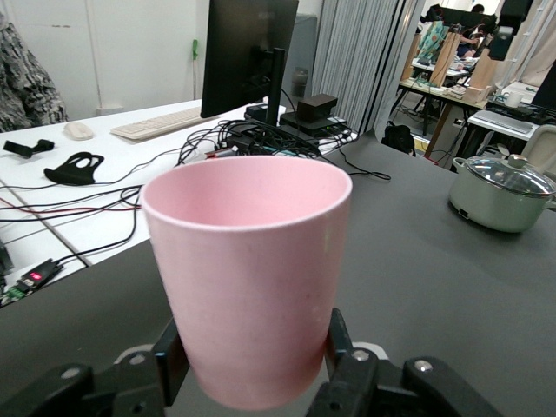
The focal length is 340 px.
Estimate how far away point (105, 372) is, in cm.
11.2
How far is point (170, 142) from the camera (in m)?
1.125
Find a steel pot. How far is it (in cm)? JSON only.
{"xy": [500, 195], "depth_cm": 88.5}
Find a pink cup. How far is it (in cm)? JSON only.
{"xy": [248, 229], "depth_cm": 8.8}
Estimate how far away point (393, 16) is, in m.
1.229
